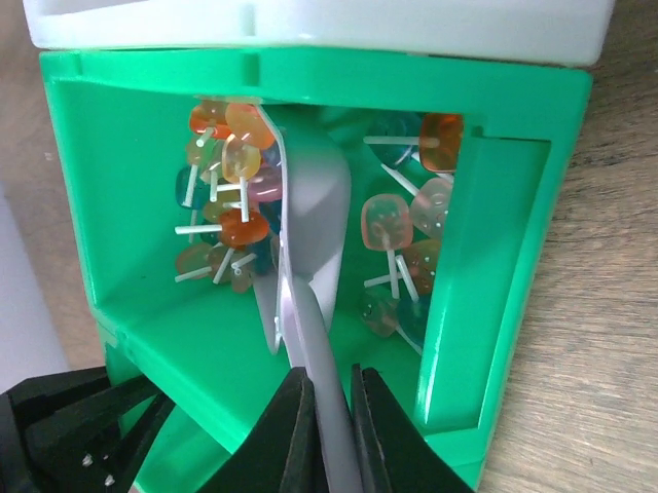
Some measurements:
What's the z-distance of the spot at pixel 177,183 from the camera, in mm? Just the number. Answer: 190
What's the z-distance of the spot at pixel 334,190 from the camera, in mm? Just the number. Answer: 117
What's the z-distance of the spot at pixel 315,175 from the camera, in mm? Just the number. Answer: 115
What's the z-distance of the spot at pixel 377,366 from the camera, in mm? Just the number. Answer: 150
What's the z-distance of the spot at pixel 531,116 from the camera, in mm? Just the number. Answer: 81
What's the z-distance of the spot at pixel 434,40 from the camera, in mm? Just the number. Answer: 72
